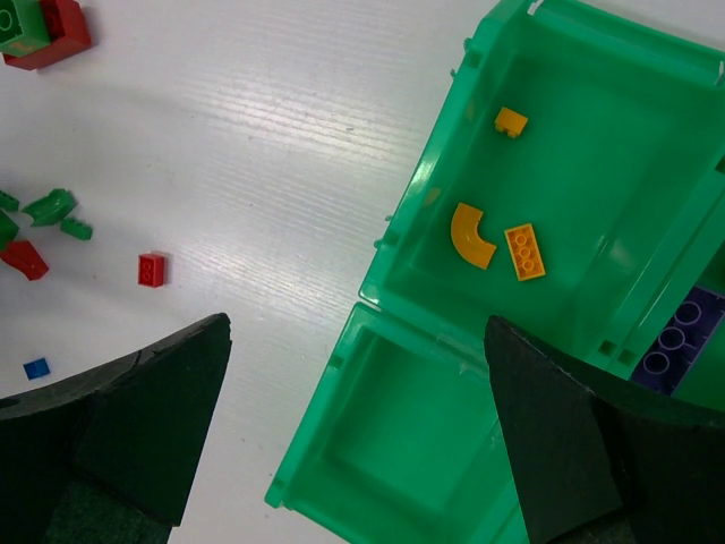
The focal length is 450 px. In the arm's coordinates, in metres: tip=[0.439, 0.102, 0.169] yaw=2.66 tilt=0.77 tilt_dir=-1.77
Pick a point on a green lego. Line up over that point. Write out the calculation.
Green lego: pixel (49, 210)
Where the gripper would land: (426, 266)
Offset right in the image ≈ -0.303 m
Offset up in the image ≈ 0.037 m
Image right, in the arm's axes = (cos(yaw), sin(yaw)) = (cos(2.66), sin(2.66)) = (-0.886, 0.463)
Image up, in the arm's axes = (-sin(yaw), cos(yaw)) = (-0.463, -0.886)
Move = offset right · image right + offset up · image up = -0.303 · (-0.886, 0.463) + 0.037 · (-0.463, -0.886) = (0.251, -0.173) m
New position = tip + move = (0.439, 0.102) + (0.251, -0.173) = (0.690, -0.071) m
Distance to move = √(0.251² + (-0.173)²) = 0.305 m
Lined up already (within 0.02 m)? 0.305 ≥ 0.02, so no
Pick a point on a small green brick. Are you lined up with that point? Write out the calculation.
Small green brick: pixel (74, 227)
Where the gripper would land: (426, 266)
Offset right in the image ≈ -0.288 m
Offset up in the image ≈ 0.022 m
Image right, in the arm's axes = (cos(yaw), sin(yaw)) = (cos(2.66), sin(2.66)) = (-0.886, 0.463)
Image up, in the arm's axes = (-sin(yaw), cos(yaw)) = (-0.463, -0.886)
Move = offset right · image right + offset up · image up = -0.288 · (-0.886, 0.463) + 0.022 · (-0.463, -0.886) = (0.245, -0.153) m
New position = tip + move = (0.439, 0.102) + (0.245, -0.153) = (0.684, -0.051) m
Distance to move = √(0.245² + (-0.153)²) = 0.289 m
Lined up (within 0.02 m)? 0.289 ≥ 0.02, so no
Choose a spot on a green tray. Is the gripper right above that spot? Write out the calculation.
Green tray: pixel (613, 170)
Where the gripper would land: (426, 266)
Offset right in the image ≈ 0.108 m
Offset up in the image ≈ 0.061 m
Image right, in the arm's axes = (cos(yaw), sin(yaw)) = (cos(2.66), sin(2.66)) = (-0.886, 0.463)
Image up, in the arm's axes = (-sin(yaw), cos(yaw)) = (-0.463, -0.886)
Move = offset right · image right + offset up · image up = 0.108 · (-0.886, 0.463) + 0.061 · (-0.463, -0.886) = (-0.124, -0.004) m
New position = tip + move = (0.439, 0.102) + (-0.124, -0.004) = (0.315, 0.098) m
Distance to move = √((-0.124)² + (-0.004)²) = 0.124 m
Lined up (within 0.02 m)? 0.124 ≥ 0.02, so no
